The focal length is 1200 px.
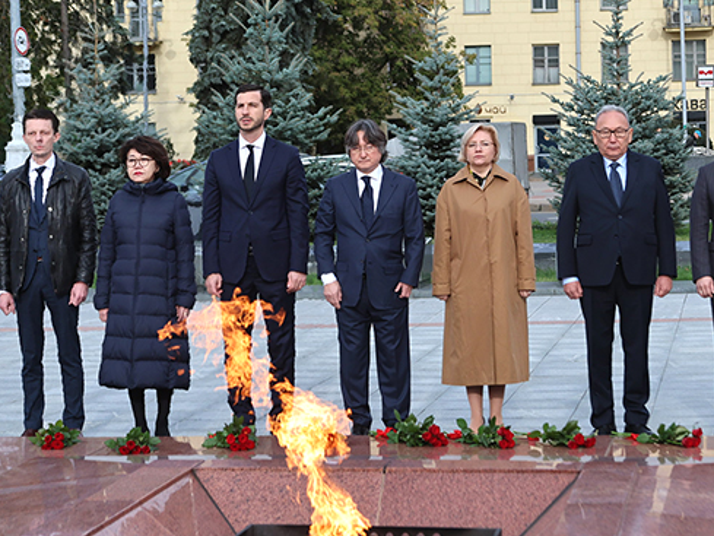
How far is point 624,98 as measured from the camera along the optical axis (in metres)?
18.2

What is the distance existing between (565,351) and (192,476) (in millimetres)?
5967

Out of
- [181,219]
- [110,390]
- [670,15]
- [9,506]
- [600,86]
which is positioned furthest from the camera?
[670,15]

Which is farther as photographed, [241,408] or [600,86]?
[600,86]

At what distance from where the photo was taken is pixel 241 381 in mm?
7509

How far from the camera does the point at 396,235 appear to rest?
7342 millimetres

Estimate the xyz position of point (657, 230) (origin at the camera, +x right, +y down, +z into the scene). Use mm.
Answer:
(1812, -227, 7107)

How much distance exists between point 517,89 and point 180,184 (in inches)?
1281

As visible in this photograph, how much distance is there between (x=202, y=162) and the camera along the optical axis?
23240 millimetres

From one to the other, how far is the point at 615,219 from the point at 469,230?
2.86ft

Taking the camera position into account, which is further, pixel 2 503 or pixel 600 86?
pixel 600 86

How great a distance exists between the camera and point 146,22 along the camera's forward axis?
4658 cm

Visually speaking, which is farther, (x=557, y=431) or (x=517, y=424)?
(x=517, y=424)

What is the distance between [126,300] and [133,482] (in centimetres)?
203

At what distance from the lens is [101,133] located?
1986 centimetres

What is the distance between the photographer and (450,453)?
224 inches

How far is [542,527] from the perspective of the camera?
473 cm

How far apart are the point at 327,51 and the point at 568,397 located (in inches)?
1377

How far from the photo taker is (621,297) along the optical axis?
23.3ft

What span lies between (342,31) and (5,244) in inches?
1456

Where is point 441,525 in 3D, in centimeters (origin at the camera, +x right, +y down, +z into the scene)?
(36, 109, 514)

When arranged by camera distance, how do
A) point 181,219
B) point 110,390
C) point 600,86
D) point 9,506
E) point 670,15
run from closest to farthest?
1. point 9,506
2. point 181,219
3. point 110,390
4. point 600,86
5. point 670,15

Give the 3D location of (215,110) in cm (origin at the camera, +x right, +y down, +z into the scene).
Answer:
(-256, -287, 2195)
